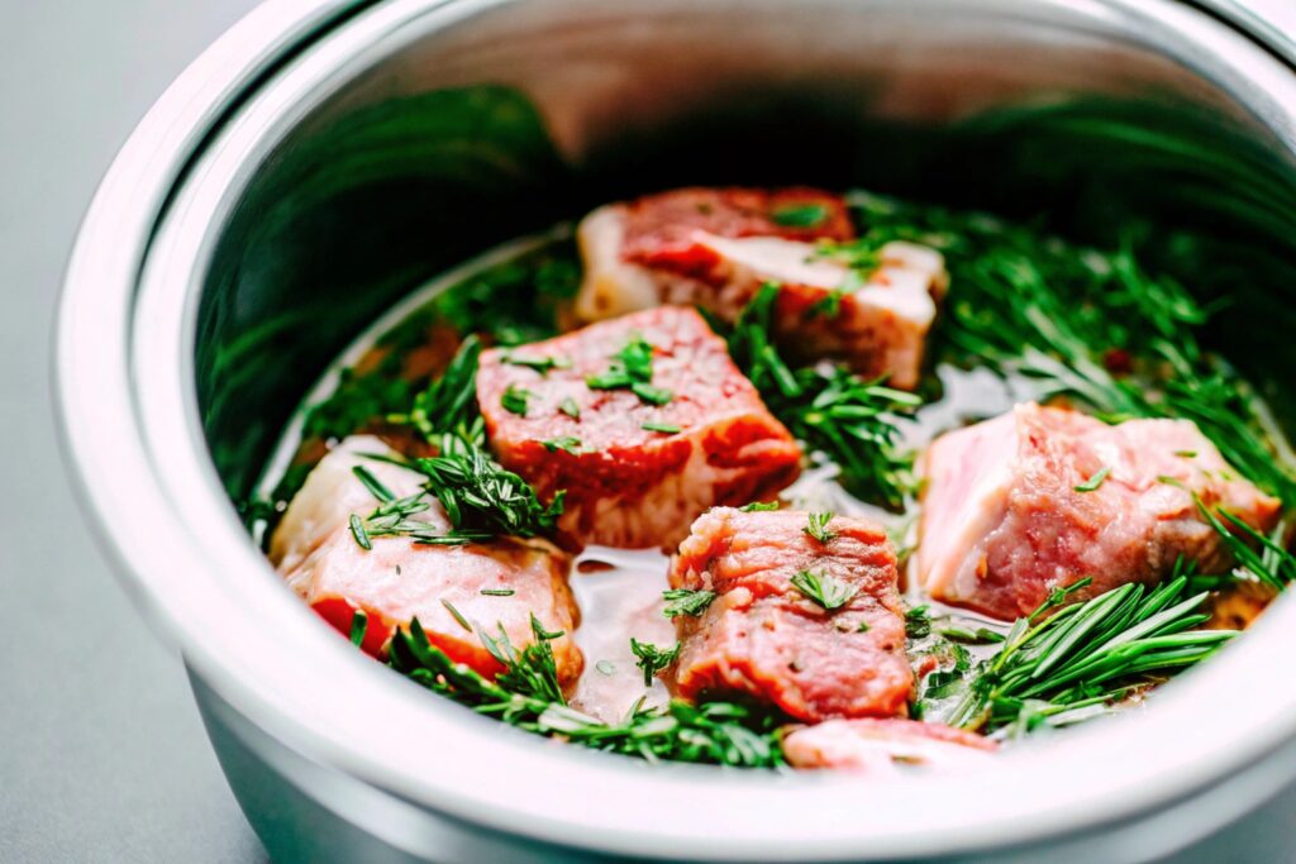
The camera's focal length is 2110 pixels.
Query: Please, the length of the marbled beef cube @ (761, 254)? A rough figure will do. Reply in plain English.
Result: I make the marbled beef cube @ (761, 254) about 65 mm.
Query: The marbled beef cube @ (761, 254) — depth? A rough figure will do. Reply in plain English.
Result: That's 376 mm.
